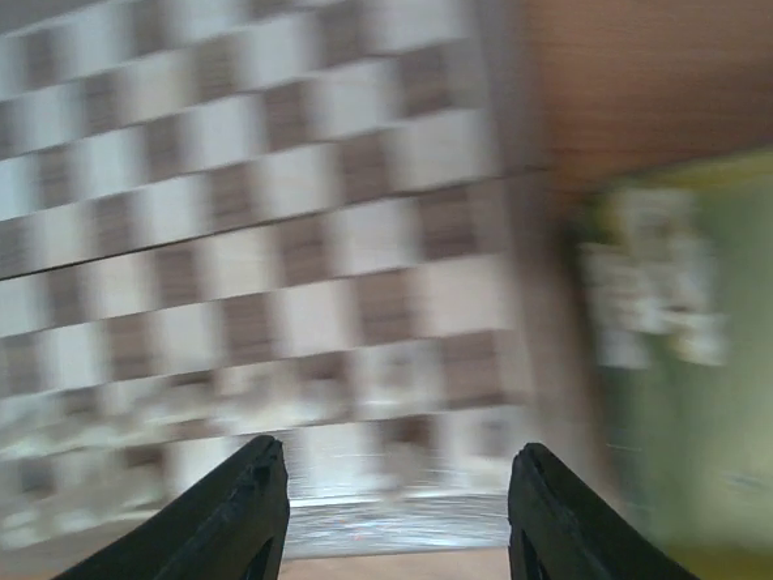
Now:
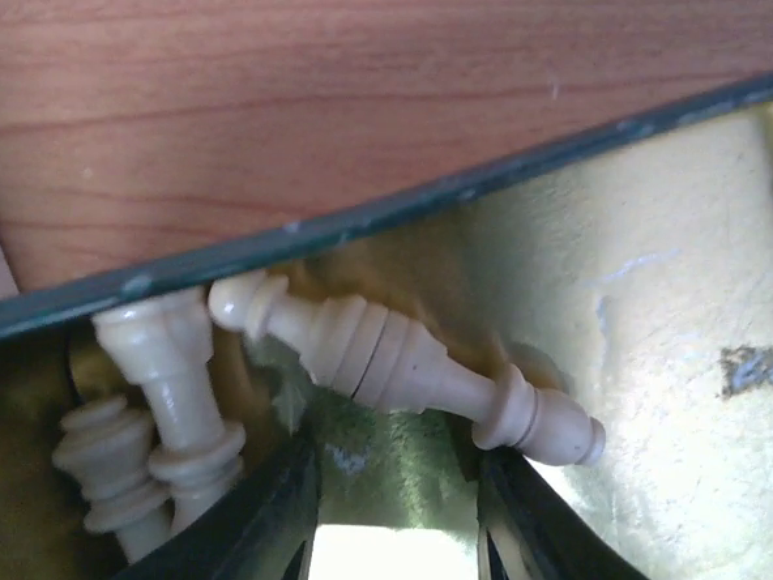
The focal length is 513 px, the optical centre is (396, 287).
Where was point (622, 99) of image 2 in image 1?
out of view
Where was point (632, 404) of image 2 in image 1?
out of view
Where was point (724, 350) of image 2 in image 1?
out of view
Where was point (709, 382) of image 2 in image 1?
out of view
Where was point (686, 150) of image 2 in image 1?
out of view
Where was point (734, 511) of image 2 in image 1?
out of view
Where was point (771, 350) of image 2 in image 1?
out of view
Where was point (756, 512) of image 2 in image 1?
out of view
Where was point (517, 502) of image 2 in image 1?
on the gripper
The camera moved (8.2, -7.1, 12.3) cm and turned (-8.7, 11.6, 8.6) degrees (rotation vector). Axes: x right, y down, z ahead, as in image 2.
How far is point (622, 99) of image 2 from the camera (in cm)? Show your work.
Match in image 1: out of view, so can't triangulate
Depth ≈ 8.8 cm
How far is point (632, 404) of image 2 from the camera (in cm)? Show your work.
Match in image 1: out of view, so can't triangulate
Depth ≈ 9.4 cm
